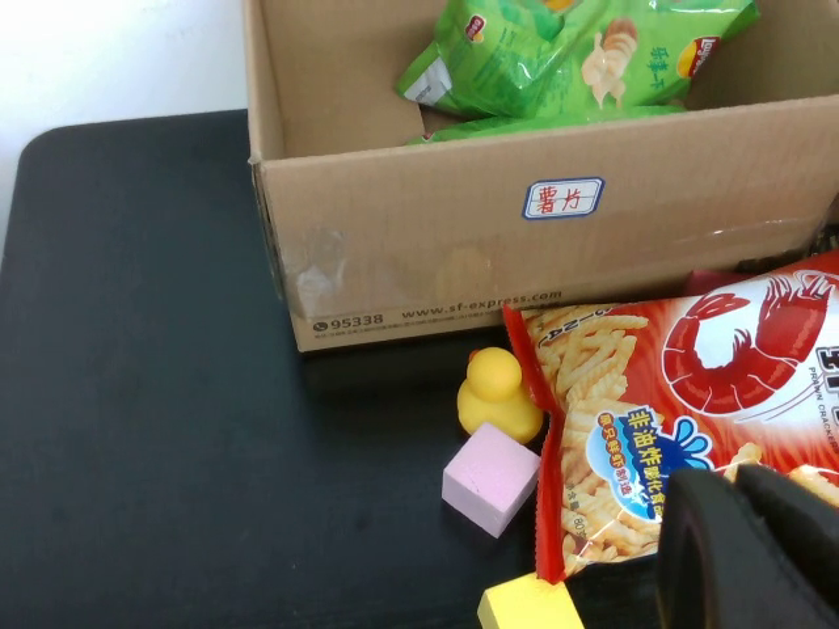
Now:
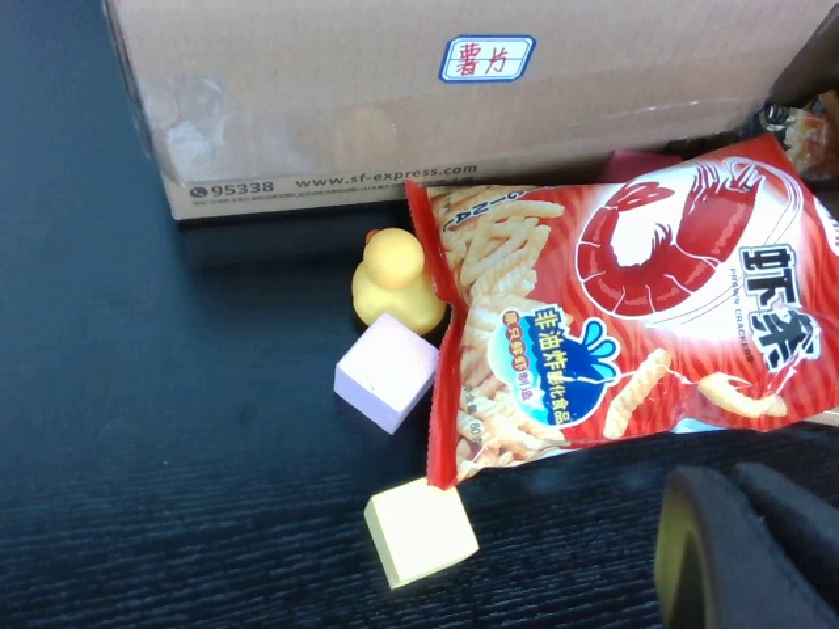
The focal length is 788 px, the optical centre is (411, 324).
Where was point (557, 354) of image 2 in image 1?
[652, 451]
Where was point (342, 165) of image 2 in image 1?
[442, 296]
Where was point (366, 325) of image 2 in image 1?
[469, 434]
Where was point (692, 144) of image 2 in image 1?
[763, 262]
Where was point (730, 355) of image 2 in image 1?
[818, 448]
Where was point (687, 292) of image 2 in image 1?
[771, 390]
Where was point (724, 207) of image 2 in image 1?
[798, 313]
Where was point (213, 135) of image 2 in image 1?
[334, 276]
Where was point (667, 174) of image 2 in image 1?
[742, 287]
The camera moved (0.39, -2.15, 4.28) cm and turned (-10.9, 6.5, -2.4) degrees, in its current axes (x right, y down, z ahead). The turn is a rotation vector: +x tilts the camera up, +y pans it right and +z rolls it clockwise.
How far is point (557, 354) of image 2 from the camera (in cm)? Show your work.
Match in image 1: (652, 451)
Lens distortion: small
With the camera's turn undone = (652, 451) rotated by (10.9, -6.5, 2.4) degrees = (552, 306)
Parallax in y = 306 - 354 = -48 px
Pixels from centre = 306 - 324 = -18 px
Depth = (focal length × move down - pixels from centre × move ahead) / parallax = (788 × (-2.15) - (-18) × 4.28) / (-48) = (-1694.2 - (-77.04)) / (-48) = -1617.16 / (-48) = 33.7 cm
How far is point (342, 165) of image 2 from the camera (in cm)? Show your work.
Match in image 1: (442, 296)
Lens distortion: small
With the camera's turn undone = (442, 296) rotated by (10.9, -6.5, 2.4) degrees = (356, 142)
Parallax in y = 142 - 165 = -23 px
Pixels from centre = 142 - 324 = -182 px
Depth = (focal length × move down - pixels from centre × move ahead) / parallax = (788 × (-2.15) - (-182) × 4.28) / (-23) = (-1694.2 - (-778.96)) / (-23) = -915.24 / (-23) = 39.8 cm
